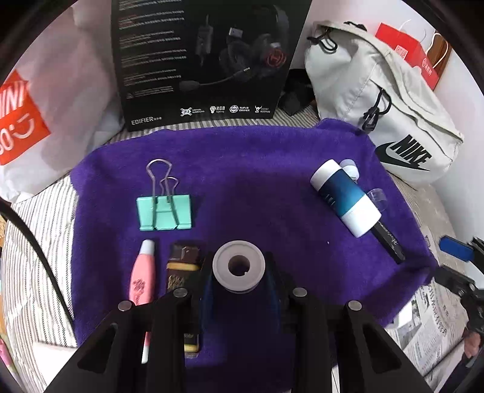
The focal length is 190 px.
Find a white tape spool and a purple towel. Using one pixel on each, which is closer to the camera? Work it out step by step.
White tape spool: at (239, 266), depth ~ 10.8 cm
Purple towel: at (257, 169), depth ~ 18.2 cm
Comparison: 10.8 < 18.2
Closer to the camera: white tape spool
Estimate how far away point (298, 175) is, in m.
0.188
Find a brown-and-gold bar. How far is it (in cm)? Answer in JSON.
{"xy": [183, 269], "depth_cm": 11.5}
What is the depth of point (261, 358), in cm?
9.9
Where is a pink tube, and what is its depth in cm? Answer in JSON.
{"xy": [142, 278], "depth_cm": 10.5}
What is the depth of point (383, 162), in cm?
22.7
